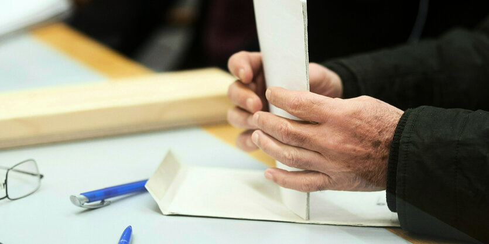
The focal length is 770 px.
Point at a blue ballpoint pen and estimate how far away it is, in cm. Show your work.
Pixel: (106, 194)
Endpoints: (72, 203), (147, 181)
Size in the image = sqrt((147 - 72)^2 + (203 - 181)^2) = 78 px
Real size: about 7.4 cm
Distance from the camera = focal length * real size / size in the image = 770 * 7.4 / 78 = 73.1 cm
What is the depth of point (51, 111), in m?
0.891
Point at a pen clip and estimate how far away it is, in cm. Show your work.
Pixel: (85, 201)
Endpoints: (69, 199), (109, 204)
Size in the image = sqrt((109 - 69)^2 + (204 - 199)^2) = 40 px
Real size: about 3.8 cm
Distance from the camera = focal length * real size / size in the image = 770 * 3.8 / 40 = 73.2 cm
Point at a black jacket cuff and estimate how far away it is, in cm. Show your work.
Pixel: (394, 162)
Endpoints: (389, 209), (406, 110)
Size in the image = sqrt((406 - 389)^2 + (209 - 110)^2) = 100 px
Real size: about 8.7 cm
Distance from the camera = focal length * real size / size in the image = 770 * 8.7 / 100 = 67.0 cm
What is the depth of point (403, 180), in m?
0.664
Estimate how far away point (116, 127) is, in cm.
91.4
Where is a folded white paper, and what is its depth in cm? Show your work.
Pixel: (256, 198)
Endpoints: (146, 184), (395, 215)
Size in the image = sqrt((395 - 146)^2 + (215 - 184)^2) = 251 px
Real size: about 24.3 cm
Distance from the camera = focal length * real size / size in the image = 770 * 24.3 / 251 = 74.5 cm
